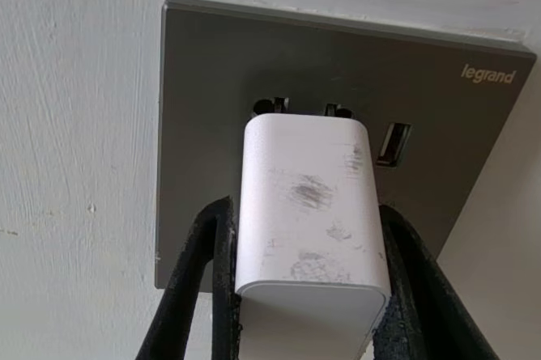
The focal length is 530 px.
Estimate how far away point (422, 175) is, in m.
0.145
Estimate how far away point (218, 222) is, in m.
0.119
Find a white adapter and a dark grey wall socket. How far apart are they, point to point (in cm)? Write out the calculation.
White adapter: at (306, 209), depth ≈ 10.5 cm
Dark grey wall socket: at (213, 103), depth ≈ 13.0 cm
Gap in the image plane ≈ 3.5 cm
Depth gap = 13.0 - 10.5 = 2.5 cm
Distance = sqrt(gap in the image plane^2 + depth gap^2) = sqrt(3.5^2 + 2.5^2) = 4.3 cm
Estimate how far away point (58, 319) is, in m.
0.196
